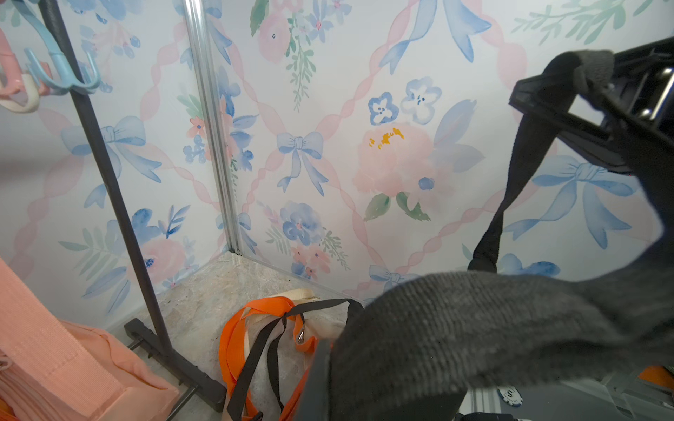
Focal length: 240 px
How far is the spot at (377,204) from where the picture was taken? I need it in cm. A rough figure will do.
It's 57 centimeters away.

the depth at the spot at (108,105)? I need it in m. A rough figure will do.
Its depth is about 0.49 meters.

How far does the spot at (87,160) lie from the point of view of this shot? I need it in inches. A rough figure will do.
It's 19 inches away.

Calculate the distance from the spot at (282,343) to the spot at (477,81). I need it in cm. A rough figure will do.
~62 centimeters

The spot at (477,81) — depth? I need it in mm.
The depth is 397 millimeters.

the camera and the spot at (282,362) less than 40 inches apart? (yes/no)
yes

